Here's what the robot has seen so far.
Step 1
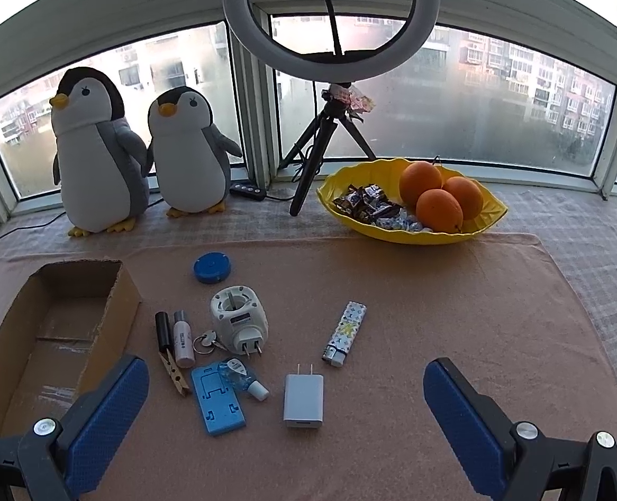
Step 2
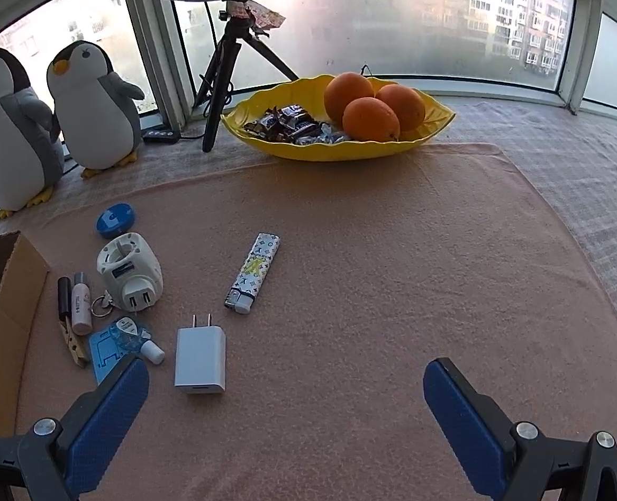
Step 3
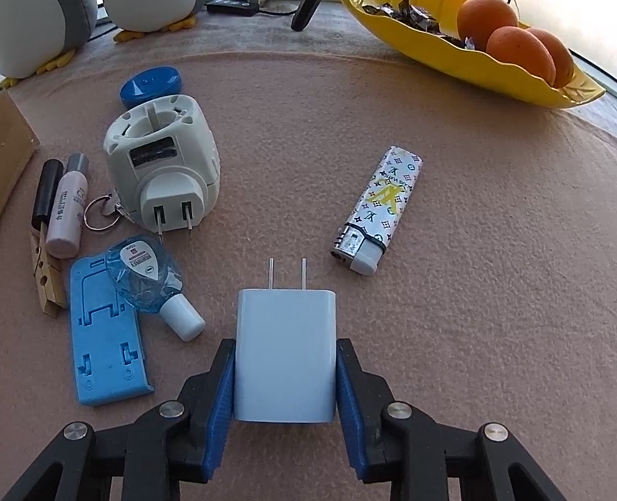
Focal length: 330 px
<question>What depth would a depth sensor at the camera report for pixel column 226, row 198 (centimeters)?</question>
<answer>16.8 cm.</answer>
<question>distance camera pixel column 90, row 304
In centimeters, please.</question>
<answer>13.0 cm.</answer>
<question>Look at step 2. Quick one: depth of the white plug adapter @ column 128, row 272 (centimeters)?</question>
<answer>24.1 cm.</answer>
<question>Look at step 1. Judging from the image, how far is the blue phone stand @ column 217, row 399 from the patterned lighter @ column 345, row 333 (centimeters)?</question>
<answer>14.7 cm.</answer>
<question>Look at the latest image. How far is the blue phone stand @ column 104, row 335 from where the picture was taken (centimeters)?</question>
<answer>12.2 cm.</answer>
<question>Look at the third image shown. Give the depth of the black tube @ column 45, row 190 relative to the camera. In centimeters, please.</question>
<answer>15.1 cm.</answer>
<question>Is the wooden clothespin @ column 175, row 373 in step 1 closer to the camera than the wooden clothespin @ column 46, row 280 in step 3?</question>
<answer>No.</answer>
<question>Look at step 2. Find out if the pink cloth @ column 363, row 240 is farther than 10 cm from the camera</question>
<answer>Yes.</answer>
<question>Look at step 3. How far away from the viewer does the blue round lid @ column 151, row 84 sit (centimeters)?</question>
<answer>20.4 cm.</answer>
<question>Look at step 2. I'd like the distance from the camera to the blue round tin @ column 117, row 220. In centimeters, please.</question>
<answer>32.9 cm.</answer>
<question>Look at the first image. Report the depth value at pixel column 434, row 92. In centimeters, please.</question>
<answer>54.0 cm.</answer>
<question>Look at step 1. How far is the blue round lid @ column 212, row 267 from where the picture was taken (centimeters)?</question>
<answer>41.3 cm.</answer>
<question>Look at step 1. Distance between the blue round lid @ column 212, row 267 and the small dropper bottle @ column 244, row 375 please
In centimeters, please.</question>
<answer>16.8 cm.</answer>
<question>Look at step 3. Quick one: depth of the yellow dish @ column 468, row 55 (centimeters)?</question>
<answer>18.4 cm.</answer>
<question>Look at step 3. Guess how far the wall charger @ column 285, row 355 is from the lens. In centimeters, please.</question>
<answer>10.3 cm.</answer>
